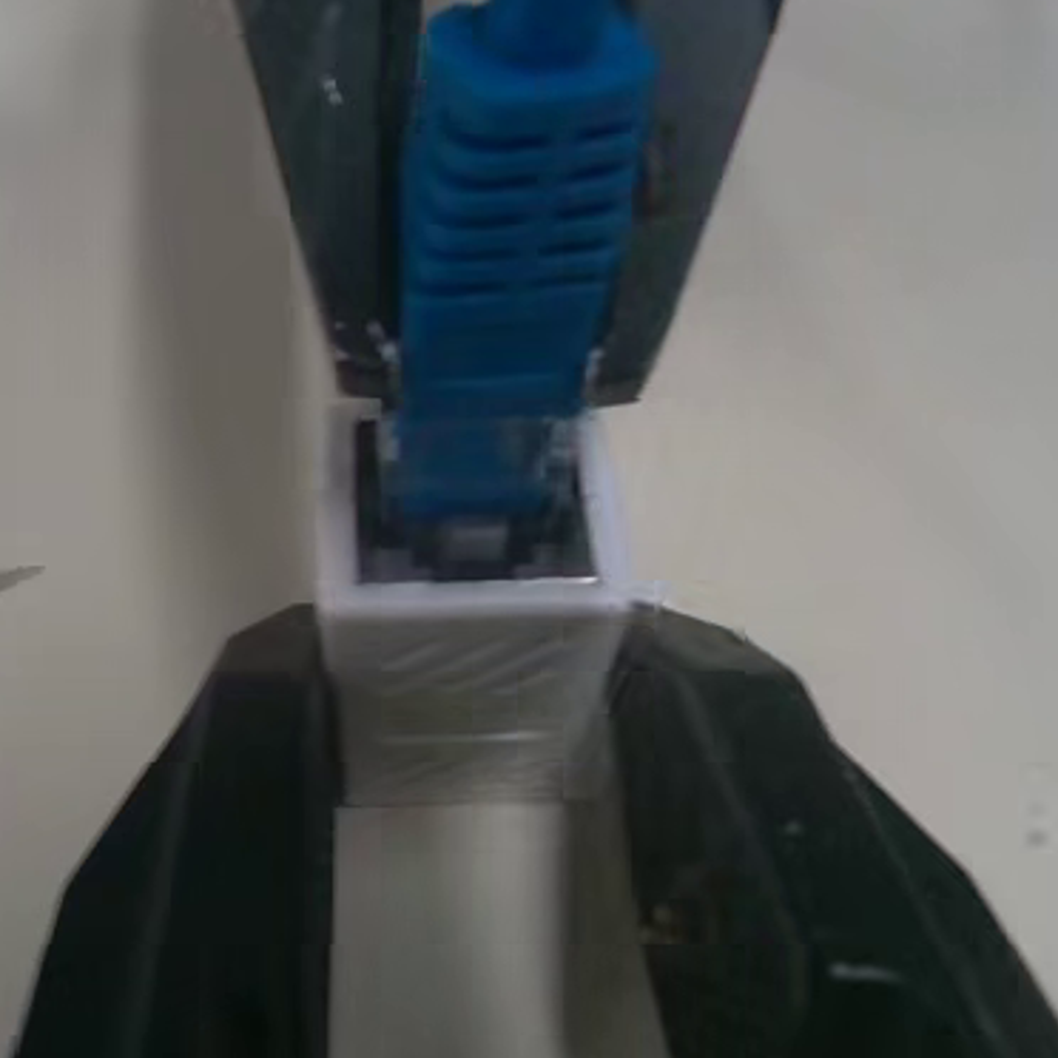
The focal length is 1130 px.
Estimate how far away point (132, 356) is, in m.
0.126
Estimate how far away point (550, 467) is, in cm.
7.7
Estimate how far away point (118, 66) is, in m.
0.157
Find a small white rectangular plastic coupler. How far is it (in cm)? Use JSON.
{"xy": [467, 678], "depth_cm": 8.3}
